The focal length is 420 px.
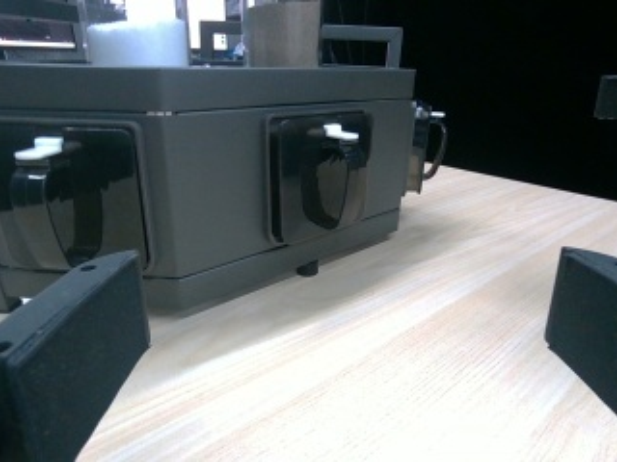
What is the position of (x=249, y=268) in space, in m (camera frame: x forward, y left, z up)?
(0.264, 0.037, -0.024)

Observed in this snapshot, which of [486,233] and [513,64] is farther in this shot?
[513,64]

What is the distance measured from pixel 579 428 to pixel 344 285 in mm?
154

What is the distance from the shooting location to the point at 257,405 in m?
0.187

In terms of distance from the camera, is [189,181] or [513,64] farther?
[513,64]

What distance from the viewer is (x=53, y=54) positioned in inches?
71.03

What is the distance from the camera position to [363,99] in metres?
0.282

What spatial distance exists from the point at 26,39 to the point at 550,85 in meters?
1.953

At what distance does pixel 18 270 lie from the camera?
0.777 feet

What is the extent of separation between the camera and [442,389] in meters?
0.198

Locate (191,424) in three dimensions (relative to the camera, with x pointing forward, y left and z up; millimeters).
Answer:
(176, 49, -82)

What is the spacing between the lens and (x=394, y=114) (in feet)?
1.009

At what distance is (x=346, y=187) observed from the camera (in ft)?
0.824

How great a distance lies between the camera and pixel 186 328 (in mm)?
241

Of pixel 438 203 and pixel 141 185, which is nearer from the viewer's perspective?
pixel 141 185

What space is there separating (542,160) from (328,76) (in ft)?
3.236

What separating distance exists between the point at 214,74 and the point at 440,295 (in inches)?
7.74

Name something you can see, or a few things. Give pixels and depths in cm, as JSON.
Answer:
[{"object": "caddy", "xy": [193, 193], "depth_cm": 21.9}]
